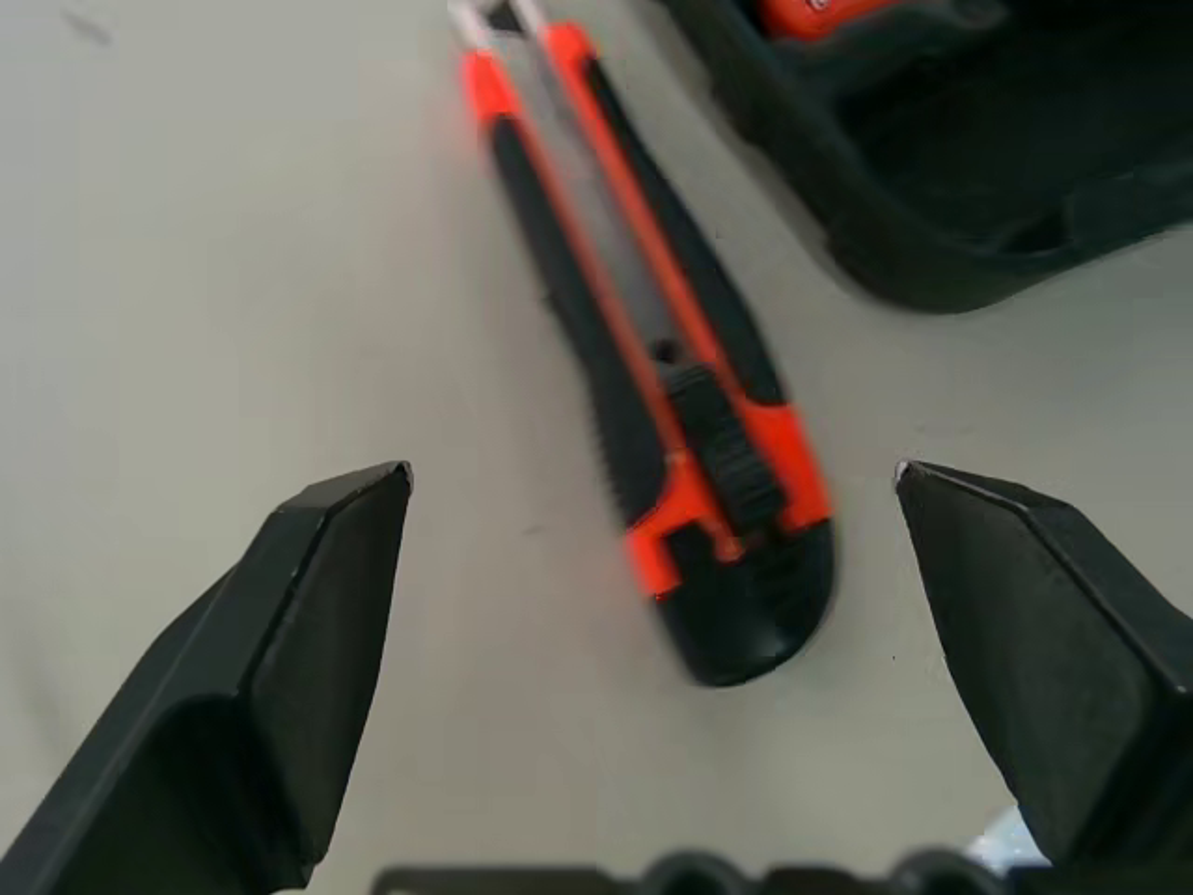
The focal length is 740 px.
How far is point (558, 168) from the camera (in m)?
0.15
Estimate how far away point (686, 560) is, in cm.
13.2
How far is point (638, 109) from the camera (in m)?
0.17
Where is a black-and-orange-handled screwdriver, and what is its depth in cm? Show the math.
Location: (714, 476)
Opposite edges: (576, 352), (740, 294)
Size in the image = √((740 − 576)² + (352 − 294)²) = 174 px
Physical size ≈ 3.4 cm
Depth = focal length × physical size / size in the image = 740 × 3.4 / 174 = 14.5 cm
